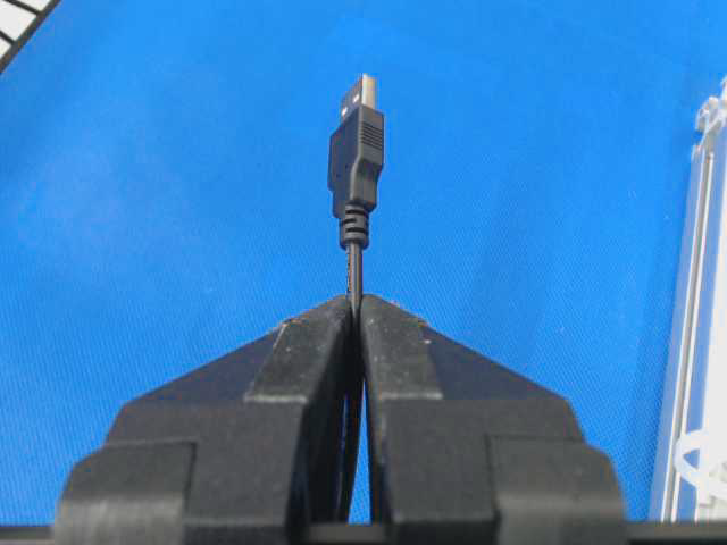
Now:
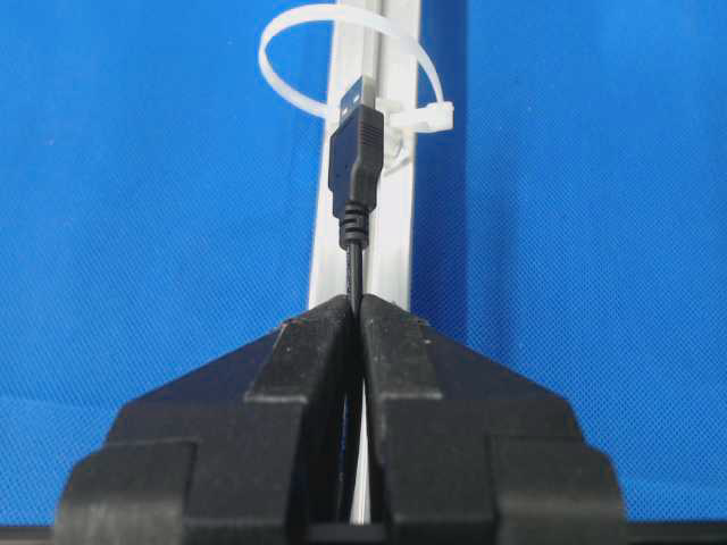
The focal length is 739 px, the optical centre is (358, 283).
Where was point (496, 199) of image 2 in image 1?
out of view
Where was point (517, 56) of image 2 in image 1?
out of view
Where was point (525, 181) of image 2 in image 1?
out of view
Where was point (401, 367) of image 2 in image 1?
on the gripper
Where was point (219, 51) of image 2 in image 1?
[551, 332]
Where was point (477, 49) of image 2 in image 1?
out of view
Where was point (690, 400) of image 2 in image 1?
out of view
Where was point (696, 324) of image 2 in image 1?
out of view
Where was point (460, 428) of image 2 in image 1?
on the gripper
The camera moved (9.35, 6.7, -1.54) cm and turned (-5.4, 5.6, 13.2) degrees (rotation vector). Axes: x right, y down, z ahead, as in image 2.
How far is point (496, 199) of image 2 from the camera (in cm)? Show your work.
Match in image 1: out of view, so can't triangulate
Depth ~ 26.1 cm
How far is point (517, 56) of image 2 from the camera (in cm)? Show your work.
Match in image 1: out of view, so can't triangulate
Depth ~ 28.8 cm
